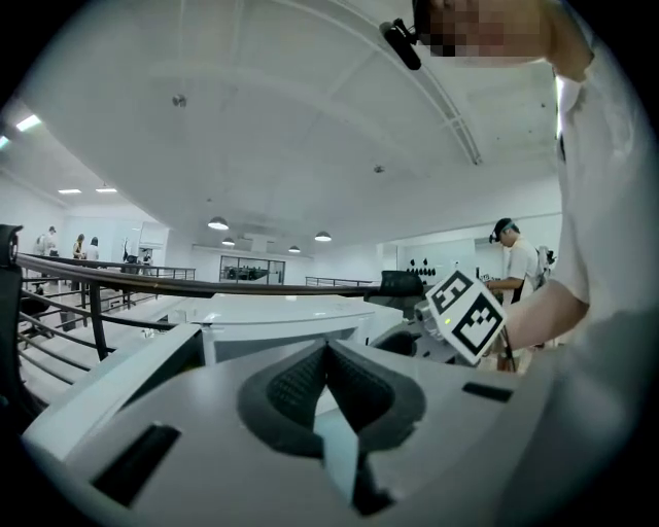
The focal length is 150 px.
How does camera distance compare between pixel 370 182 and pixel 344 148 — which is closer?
pixel 344 148

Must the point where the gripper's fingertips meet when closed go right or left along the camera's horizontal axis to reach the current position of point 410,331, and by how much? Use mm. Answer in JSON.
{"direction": "right", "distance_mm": 103}

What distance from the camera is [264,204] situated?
15.928 ft

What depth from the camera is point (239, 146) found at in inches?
98.39

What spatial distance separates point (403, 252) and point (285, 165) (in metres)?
4.866

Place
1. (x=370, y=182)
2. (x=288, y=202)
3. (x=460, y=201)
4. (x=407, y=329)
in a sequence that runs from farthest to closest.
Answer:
1. (x=288, y=202)
2. (x=370, y=182)
3. (x=460, y=201)
4. (x=407, y=329)

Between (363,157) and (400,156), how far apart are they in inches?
30.67

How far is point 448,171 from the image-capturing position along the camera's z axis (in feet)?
9.061

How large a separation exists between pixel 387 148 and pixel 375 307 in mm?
3438

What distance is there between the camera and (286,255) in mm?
6335

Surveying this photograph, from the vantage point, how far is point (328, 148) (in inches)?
108.67

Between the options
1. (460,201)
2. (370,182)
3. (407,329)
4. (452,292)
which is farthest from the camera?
(370,182)

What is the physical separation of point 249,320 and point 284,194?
4864 millimetres

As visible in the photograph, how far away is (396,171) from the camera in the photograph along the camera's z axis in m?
3.254

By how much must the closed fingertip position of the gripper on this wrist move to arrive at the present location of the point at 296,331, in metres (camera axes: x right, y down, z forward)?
(-0.064, 0.065, 0.140)

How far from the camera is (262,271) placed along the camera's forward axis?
603.9cm

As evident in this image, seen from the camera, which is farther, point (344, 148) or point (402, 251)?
point (402, 251)

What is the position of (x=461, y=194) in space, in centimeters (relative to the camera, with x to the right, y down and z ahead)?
(290.8, -151.2, 261.6)

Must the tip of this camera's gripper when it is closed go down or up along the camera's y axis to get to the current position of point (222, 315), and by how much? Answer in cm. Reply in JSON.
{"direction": "down", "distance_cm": 3.2}

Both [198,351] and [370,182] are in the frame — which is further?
[370,182]

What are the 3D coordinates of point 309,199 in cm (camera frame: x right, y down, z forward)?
(-61.6, -203.9, 471.9)

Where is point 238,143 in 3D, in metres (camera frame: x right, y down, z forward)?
(-1.825, -2.420, 2.415)

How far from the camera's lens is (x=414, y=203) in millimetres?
3576

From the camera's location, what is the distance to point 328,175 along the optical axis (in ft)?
11.952

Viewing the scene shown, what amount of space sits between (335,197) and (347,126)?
249.7 centimetres

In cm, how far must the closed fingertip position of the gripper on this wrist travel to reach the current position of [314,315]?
18.6

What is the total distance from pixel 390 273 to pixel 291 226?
223.51 inches
